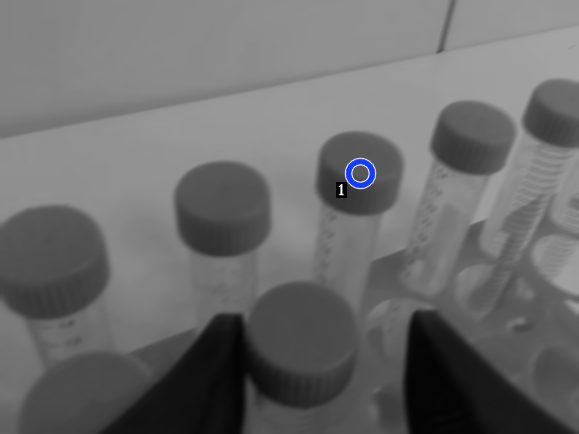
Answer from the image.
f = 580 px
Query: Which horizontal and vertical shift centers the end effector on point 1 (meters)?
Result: Right by 0.008 m and up by 0.030 m
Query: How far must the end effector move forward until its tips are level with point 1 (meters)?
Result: 0.030 m
